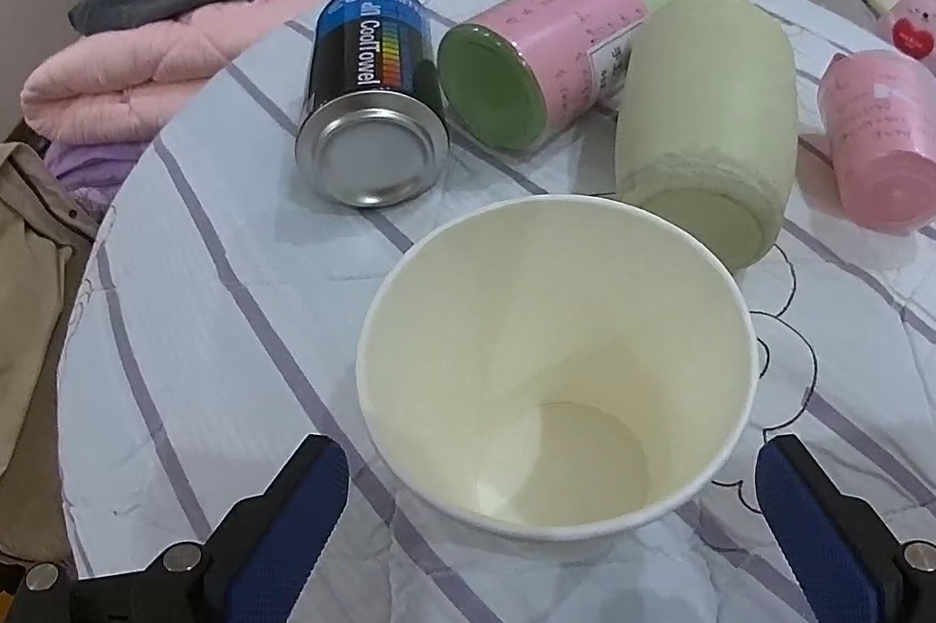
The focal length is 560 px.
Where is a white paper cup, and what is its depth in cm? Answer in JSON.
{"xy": [558, 356], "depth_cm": 15.0}
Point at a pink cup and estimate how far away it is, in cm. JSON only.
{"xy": [879, 99], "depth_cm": 20.5}
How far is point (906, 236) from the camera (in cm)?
22.5
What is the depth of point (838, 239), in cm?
22.3
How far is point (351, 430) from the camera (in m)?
0.173
